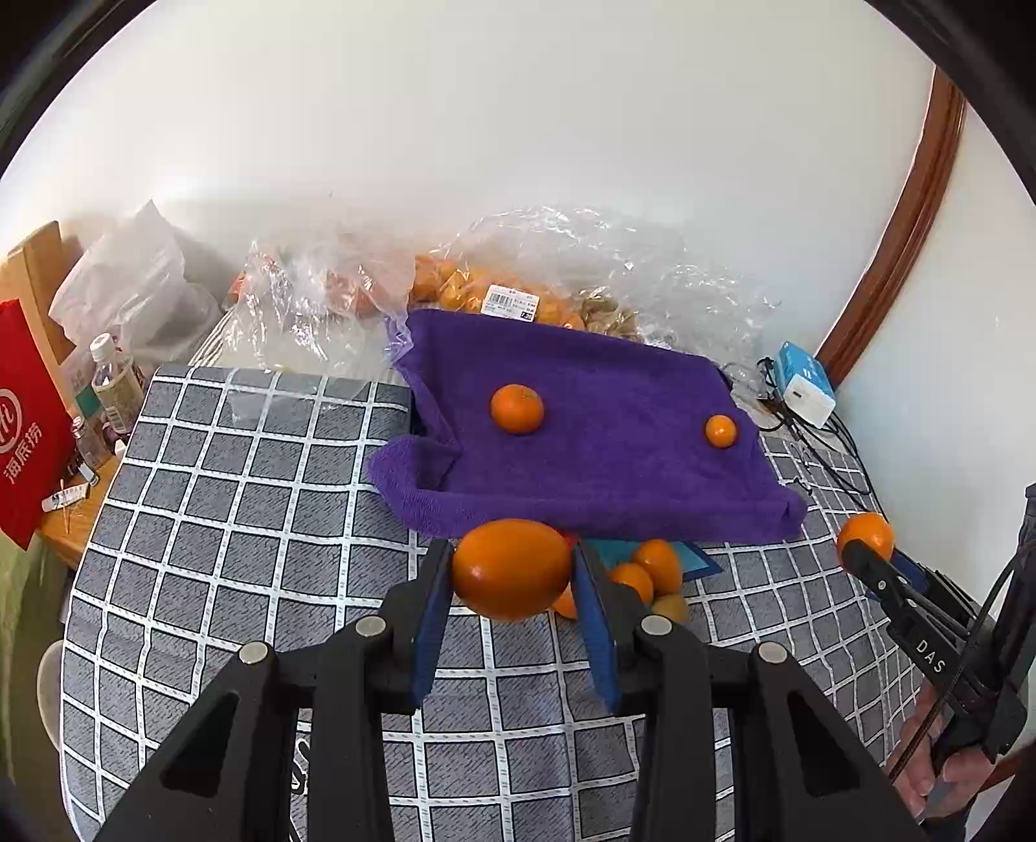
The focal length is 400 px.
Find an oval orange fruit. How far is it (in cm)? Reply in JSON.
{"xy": [512, 568], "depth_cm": 10.4}
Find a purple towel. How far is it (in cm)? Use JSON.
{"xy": [620, 460], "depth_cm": 32.6}
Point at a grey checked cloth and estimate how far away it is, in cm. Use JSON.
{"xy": [235, 530], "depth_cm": 20.9}
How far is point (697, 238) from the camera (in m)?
0.454
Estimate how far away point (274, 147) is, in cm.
31.8
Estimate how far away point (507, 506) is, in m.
0.233
